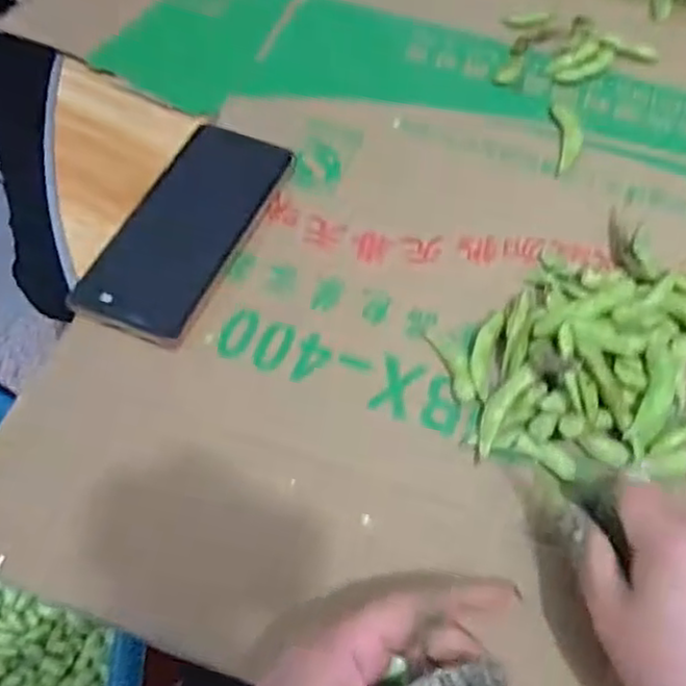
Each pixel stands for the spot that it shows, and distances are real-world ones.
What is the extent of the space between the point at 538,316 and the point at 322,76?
0.827ft

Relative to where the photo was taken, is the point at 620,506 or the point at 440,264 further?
the point at 440,264

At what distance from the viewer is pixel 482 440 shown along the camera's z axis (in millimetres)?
395

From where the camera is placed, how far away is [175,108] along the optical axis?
1.811 ft

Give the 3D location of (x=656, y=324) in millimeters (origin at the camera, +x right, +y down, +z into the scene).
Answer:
(185, -10, 428)

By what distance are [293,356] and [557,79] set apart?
299 mm

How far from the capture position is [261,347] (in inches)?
17.17

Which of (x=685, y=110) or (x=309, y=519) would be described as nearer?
(x=309, y=519)

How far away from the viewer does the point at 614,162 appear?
1.654ft

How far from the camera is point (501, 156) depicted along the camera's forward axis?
514 mm

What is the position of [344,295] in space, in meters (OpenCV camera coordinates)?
(0.002, -0.029, 0.454)

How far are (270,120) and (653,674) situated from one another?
41.3cm

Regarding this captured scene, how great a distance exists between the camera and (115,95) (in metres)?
0.55

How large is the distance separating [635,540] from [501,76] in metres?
0.37

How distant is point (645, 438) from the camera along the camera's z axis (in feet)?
1.28

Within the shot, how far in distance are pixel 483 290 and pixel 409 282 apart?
0.05 meters

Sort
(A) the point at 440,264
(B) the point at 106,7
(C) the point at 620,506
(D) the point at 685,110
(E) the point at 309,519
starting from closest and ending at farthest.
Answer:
(C) the point at 620,506 < (E) the point at 309,519 < (A) the point at 440,264 < (D) the point at 685,110 < (B) the point at 106,7

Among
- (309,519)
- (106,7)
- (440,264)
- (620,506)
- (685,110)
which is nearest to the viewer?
(620,506)

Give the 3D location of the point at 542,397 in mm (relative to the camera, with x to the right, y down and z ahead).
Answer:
(111, 30, 402)

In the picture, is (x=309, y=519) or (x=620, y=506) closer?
(x=620, y=506)

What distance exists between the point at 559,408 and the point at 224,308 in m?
0.20

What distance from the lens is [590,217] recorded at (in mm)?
483

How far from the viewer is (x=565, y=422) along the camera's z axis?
390 millimetres
